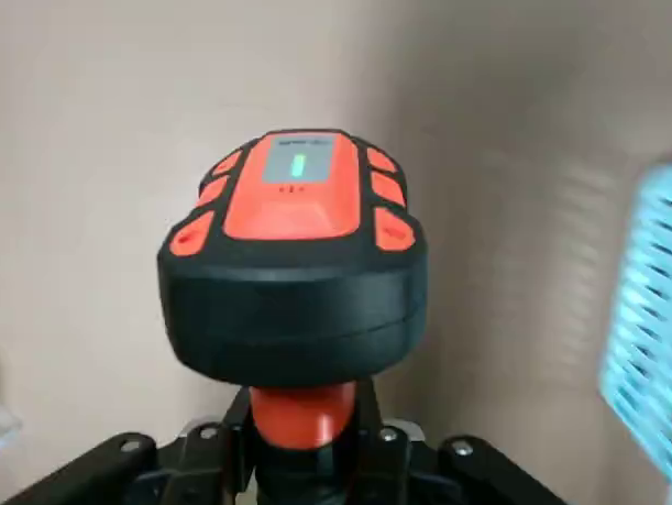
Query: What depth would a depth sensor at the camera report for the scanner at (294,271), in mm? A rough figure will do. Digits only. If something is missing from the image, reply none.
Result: 79
